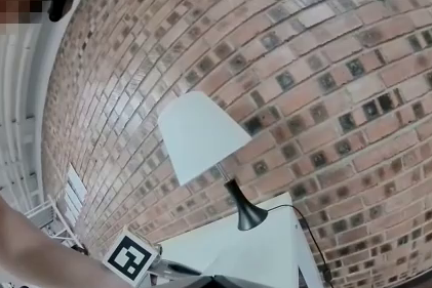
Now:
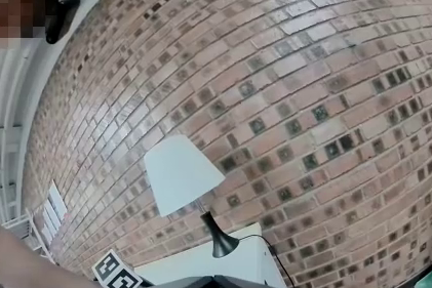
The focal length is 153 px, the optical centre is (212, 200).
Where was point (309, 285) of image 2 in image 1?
[338, 263]
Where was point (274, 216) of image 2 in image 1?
[306, 185]
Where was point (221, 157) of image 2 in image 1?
[245, 118]
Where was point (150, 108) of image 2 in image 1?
[162, 72]
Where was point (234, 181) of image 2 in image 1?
[260, 146]
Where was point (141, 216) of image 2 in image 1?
[160, 190]
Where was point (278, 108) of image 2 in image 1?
[308, 60]
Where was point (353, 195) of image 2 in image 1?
[392, 163]
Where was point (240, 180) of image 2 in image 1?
[267, 144]
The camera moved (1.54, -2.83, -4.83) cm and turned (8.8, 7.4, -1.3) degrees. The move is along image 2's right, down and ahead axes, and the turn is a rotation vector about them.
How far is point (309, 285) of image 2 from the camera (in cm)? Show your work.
Match in image 1: (338, 263)
Lens distortion: too large to triangulate
Depth ≈ 55.7 cm
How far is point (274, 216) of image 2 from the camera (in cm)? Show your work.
Match in image 1: (306, 185)
Lens distortion: too large to triangulate
Depth ≈ 52.0 cm
